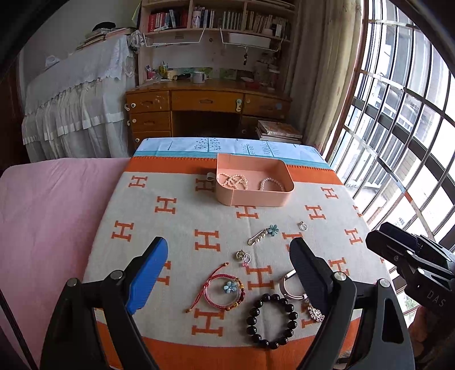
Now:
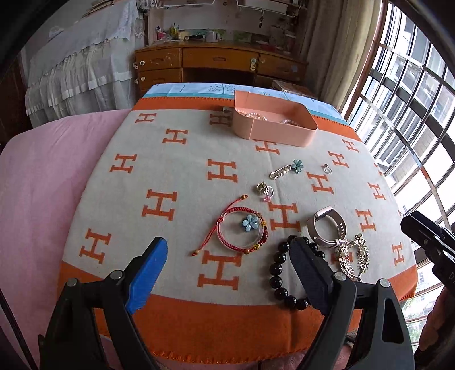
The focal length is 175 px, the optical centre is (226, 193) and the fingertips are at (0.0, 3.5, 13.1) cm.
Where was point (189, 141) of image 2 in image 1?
[178, 211]
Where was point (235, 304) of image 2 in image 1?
[221, 346]
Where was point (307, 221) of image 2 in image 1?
[279, 280]
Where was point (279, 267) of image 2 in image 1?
[254, 319]
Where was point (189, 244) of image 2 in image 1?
[183, 304]
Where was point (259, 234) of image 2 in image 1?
[237, 295]
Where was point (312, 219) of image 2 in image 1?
[283, 279]
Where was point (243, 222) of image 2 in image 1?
[224, 287]
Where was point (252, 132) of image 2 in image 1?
[233, 200]
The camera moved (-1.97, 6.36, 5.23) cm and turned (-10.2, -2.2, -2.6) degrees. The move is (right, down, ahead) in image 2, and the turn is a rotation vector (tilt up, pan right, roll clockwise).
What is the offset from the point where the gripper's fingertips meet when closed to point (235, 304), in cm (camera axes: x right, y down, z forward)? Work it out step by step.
Same point in image 1: (221, 346)
Lens distortion: too large to triangulate
Depth by eye ≈ 16.4 cm
Right of the camera ≈ 1.0 cm
Down from the camera ≈ 12.2 cm
From the fingertips = (right, down, depth) - fingertips = (1.0, 12.2, 16.4) - (0.0, 3.5, 13.1) = (1.0, 8.7, 3.3) cm
Between the fingers? no
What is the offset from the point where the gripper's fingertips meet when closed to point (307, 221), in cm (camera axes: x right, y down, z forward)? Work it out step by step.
Same point in image 1: (279, 280)
Lens distortion: noticeable, but triangulation still works here
Without the rotation = (279, 280) rotated by (10.2, 2.2, 2.6) degrees = (279, 247)
Parallax in x = 279 - 307 = -28 px
Pixels from centre = 279 - 226 = 53 px
Depth = (focal length · move right - pixels from centre · move ahead) / parallax = (175 · (-1.97) - 53 · 5.23) / (-28) = (-344.75 - 277.19) / (-28) = -621.94 / (-28) = 22.2 cm
Right of the camera ≈ 11.2 cm
Down from the camera ≈ 3.9 cm
From the fingertips = (right, down, depth) - fingertips = (11.2, 3.9, 22.2) - (0.0, 3.5, 13.1) = (11.2, 0.4, 9.1) cm
Between the fingers? no
